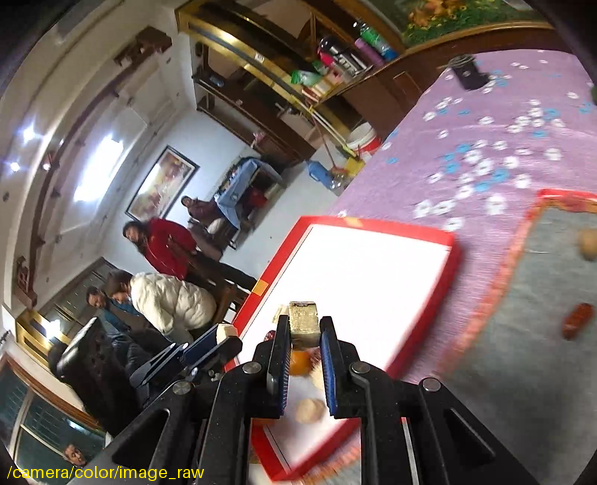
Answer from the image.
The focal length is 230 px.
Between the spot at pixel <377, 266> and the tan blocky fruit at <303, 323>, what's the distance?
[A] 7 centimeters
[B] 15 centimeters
[B] 15 centimeters
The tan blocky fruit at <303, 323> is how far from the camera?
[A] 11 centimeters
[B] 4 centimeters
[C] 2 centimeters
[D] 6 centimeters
[A] 11 centimeters
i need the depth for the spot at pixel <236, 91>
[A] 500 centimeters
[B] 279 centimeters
[B] 279 centimeters
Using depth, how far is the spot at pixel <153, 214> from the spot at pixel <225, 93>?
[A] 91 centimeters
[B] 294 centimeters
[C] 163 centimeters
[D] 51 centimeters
[B] 294 centimeters
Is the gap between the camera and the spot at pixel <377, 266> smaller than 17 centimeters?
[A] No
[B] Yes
[A] No
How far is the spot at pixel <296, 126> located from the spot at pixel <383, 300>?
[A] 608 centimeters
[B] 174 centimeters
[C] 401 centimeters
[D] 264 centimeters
[C] 401 centimeters
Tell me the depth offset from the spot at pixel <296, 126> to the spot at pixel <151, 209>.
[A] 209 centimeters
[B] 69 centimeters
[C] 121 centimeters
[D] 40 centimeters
[B] 69 centimeters
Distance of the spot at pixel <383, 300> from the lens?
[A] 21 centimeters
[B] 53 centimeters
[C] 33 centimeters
[A] 21 centimeters
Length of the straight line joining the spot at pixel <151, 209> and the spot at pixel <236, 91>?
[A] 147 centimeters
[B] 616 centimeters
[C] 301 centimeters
[C] 301 centimeters
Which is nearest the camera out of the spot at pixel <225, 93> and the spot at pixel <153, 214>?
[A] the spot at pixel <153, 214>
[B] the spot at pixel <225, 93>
[B] the spot at pixel <225, 93>
